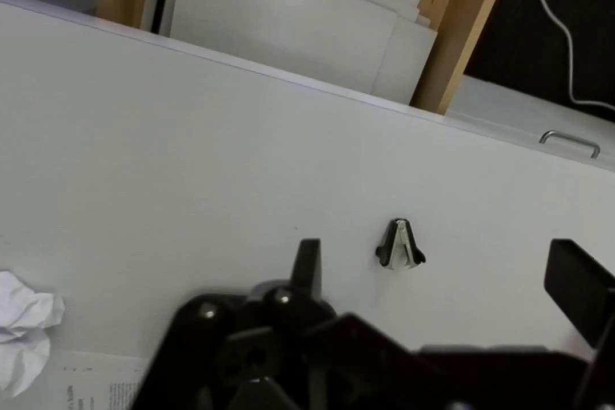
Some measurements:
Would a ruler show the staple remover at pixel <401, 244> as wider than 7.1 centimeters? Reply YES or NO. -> NO
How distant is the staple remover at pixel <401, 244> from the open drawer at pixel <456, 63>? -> approximately 20 centimeters
